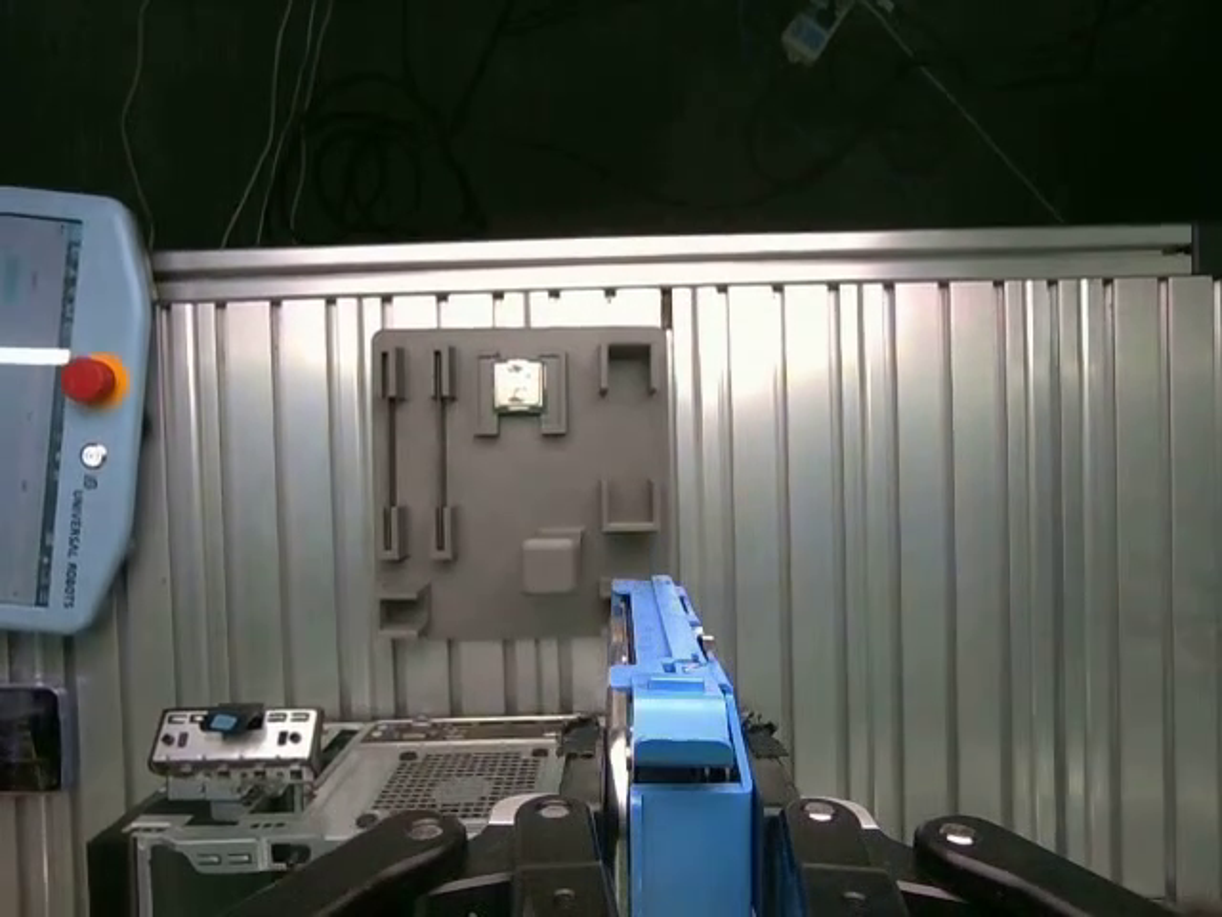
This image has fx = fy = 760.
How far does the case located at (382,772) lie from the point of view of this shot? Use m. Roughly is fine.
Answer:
0.44
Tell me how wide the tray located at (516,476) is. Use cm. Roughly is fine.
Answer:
20
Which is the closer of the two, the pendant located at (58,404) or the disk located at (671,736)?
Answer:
disk
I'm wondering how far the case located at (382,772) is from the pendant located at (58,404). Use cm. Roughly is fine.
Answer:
33
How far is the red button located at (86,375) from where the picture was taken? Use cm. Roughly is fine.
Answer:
48
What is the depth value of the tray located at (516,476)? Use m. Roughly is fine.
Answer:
0.53
